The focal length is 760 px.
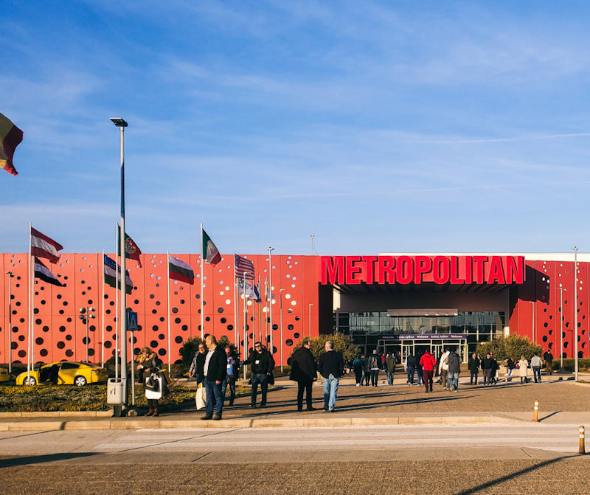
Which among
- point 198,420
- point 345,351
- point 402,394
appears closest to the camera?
point 198,420

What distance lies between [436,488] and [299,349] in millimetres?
9453

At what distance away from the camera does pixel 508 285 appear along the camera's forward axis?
68562mm

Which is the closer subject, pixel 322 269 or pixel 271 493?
pixel 271 493

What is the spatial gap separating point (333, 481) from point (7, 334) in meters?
59.0

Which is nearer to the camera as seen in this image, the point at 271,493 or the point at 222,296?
the point at 271,493

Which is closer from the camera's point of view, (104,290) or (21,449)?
(21,449)

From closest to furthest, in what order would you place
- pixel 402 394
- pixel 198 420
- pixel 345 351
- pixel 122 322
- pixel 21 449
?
1. pixel 21 449
2. pixel 198 420
3. pixel 122 322
4. pixel 402 394
5. pixel 345 351

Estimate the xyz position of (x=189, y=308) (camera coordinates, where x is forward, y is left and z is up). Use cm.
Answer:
(6412, 898, -520)

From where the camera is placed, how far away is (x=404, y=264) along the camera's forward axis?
211 feet

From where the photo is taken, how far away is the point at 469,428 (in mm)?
15531

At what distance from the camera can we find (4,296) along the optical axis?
63406 millimetres

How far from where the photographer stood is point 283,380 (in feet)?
124

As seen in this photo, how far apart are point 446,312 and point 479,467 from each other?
65.8 meters

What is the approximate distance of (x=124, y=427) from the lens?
16141 millimetres

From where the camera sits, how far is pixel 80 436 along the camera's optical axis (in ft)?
49.5

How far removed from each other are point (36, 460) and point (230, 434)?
14.1 ft

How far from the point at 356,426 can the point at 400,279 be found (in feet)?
160

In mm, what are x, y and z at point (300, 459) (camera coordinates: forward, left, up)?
(11586, -85, -3246)

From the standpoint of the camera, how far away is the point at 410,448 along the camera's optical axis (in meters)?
12.6

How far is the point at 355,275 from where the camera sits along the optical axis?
64.8m

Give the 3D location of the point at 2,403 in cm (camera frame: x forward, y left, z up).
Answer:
(2131, 825, -439)

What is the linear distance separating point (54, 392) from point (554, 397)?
17022mm
